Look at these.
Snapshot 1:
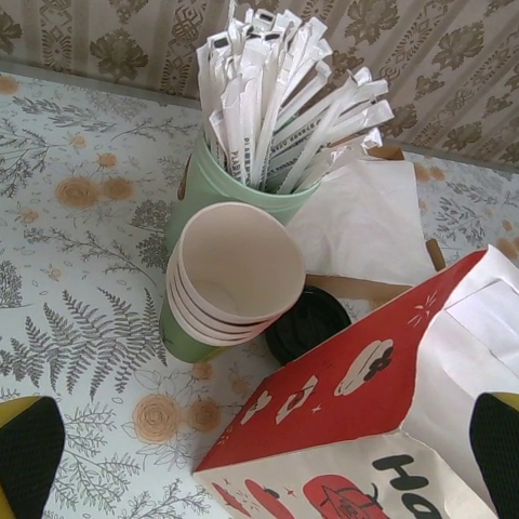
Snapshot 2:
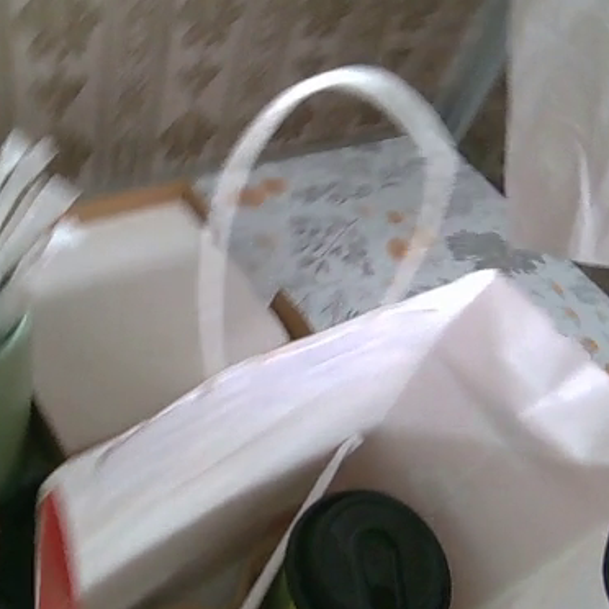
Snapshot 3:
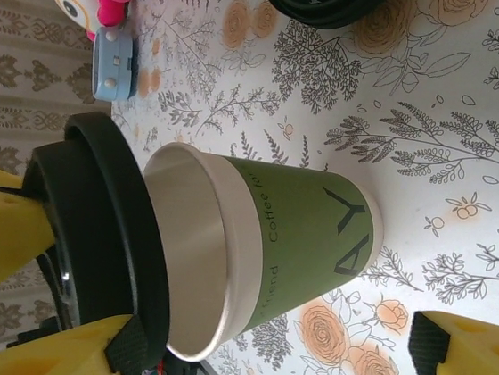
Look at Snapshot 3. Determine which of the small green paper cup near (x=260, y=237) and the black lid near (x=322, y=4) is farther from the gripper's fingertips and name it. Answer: the black lid
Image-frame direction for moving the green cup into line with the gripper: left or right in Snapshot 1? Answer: right
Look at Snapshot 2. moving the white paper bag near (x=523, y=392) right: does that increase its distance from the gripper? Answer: yes
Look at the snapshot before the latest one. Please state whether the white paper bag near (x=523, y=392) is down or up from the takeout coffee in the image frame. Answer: up
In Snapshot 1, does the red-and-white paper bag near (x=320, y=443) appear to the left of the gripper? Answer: no
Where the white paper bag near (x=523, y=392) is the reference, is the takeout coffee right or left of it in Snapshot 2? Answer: left
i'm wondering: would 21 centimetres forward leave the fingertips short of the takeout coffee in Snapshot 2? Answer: no
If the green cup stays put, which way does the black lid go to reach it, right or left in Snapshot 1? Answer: left
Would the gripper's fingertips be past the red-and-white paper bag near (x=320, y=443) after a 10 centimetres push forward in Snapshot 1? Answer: yes
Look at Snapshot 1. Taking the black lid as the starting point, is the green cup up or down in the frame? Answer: up
